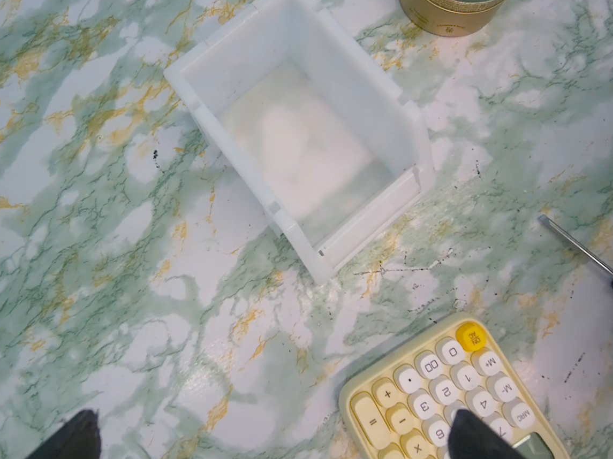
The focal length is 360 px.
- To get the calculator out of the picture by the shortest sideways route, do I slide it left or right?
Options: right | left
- right
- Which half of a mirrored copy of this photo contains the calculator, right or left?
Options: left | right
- left
